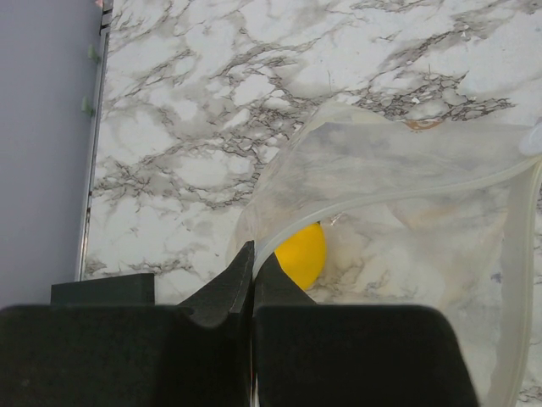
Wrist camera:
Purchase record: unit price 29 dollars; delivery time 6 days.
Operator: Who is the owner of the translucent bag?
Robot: The photo does not show who owns the bag, so I cannot tell.
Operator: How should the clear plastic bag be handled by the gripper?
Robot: It should be gripped gently by its edge so that the thin plastic does not tear.
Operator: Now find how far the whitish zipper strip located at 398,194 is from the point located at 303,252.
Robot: Best guess: 12.0 centimetres.
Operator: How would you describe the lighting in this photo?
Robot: Rather dim and even.
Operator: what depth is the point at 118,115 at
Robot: It's roughly 51.3 centimetres from the lens.
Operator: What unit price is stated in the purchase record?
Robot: The stated unit price is 29 dollars.
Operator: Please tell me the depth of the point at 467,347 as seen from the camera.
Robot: It's 30.2 centimetres away.
